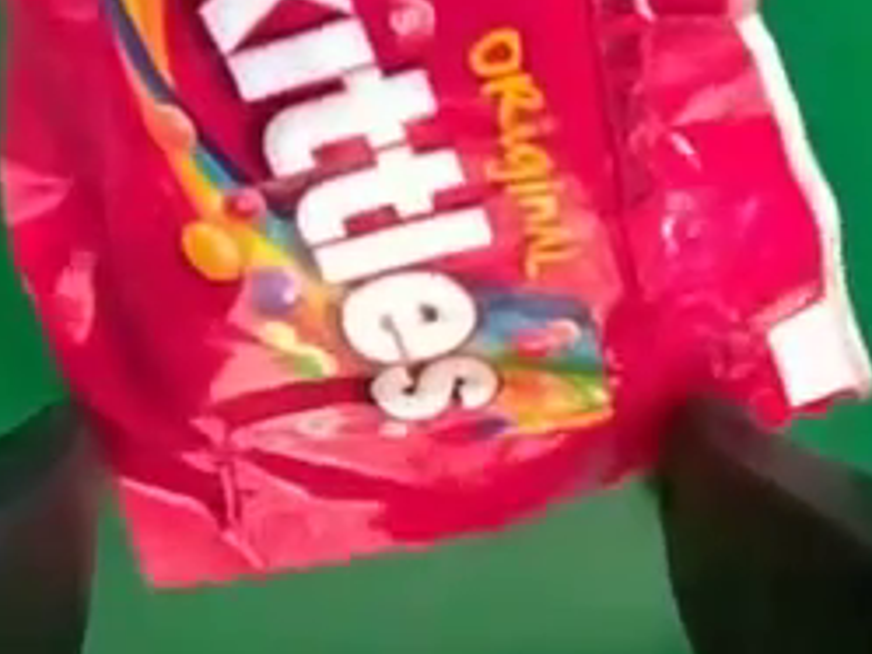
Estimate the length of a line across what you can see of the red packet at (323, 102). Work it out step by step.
Actual span ≈ 5.6 cm
Endpoints: (4, 107), (788, 96)
Span in the image = √((788 - 4)² + (107 - 96)²) = 784 px
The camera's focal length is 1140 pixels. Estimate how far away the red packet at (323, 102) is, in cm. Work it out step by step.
Depth = focal length × actual span / span in the image = 1140 × 5.6 / 784 = 8.1 cm
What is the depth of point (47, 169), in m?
0.08
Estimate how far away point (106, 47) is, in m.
0.08
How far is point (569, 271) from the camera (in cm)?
8.2
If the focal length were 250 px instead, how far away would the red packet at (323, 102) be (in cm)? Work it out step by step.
Depth = focal length × actual span / span in the image = 250 × 5.6 / 784 = 1.8 cm
